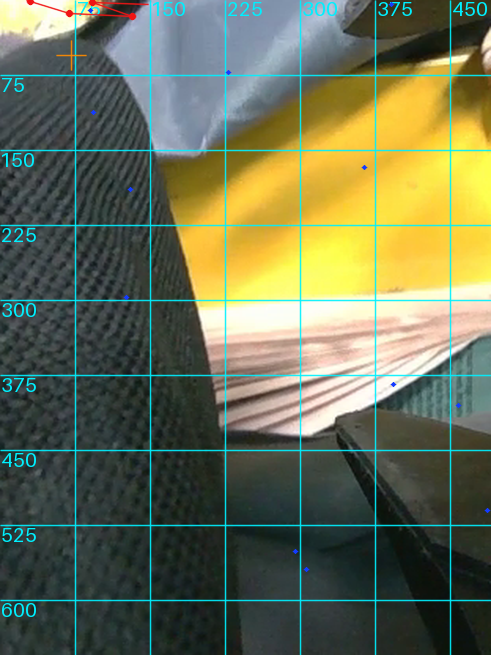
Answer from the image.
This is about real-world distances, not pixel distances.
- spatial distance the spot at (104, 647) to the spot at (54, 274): 1.7 in
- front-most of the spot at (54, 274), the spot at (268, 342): The spot at (54, 274)
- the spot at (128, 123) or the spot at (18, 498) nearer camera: The spot at (18, 498)
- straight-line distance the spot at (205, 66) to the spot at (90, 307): 5.9 in
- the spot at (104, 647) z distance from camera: 2.9 in
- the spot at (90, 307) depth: 3.5 in
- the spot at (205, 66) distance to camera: 8.4 in
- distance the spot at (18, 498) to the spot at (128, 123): 2.6 in
